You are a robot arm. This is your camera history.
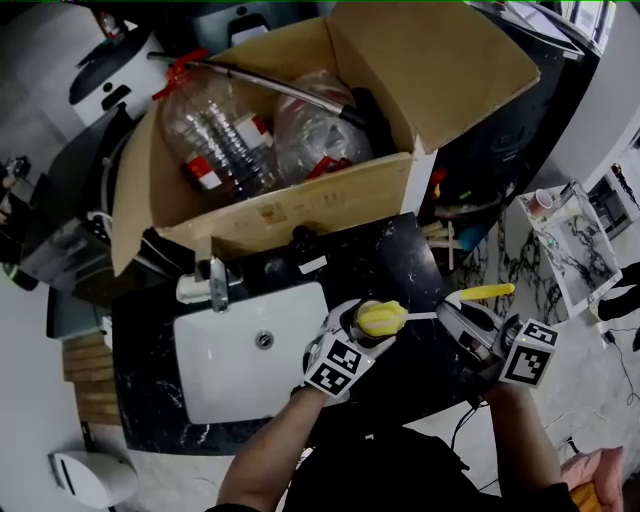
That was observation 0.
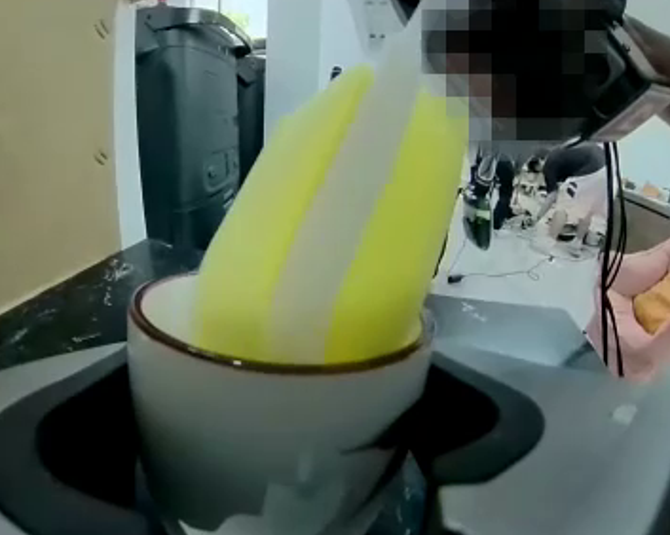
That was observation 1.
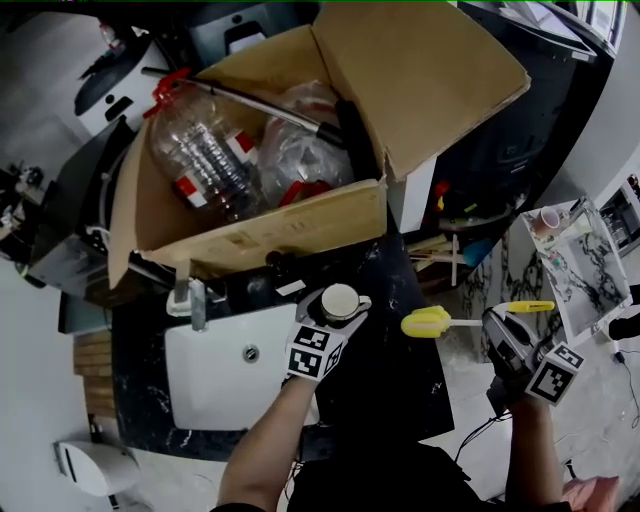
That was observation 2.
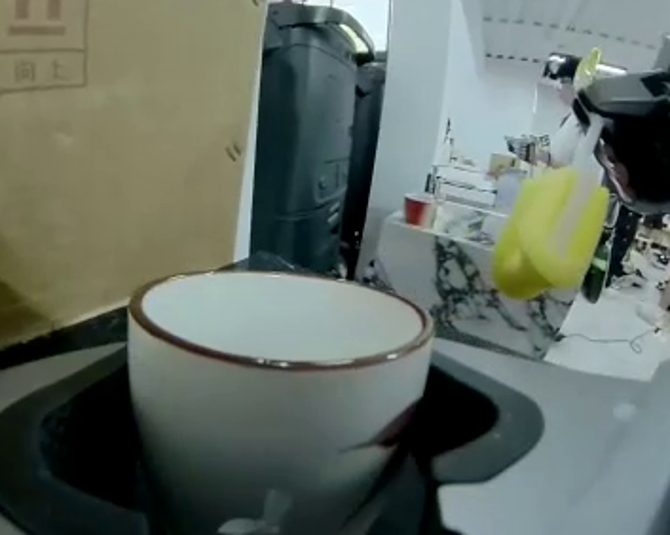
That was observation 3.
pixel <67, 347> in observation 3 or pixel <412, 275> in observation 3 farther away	Pixel <412, 275> in observation 3.
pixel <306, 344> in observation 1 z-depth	6.8 cm.
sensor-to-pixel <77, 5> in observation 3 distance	5.9 cm.
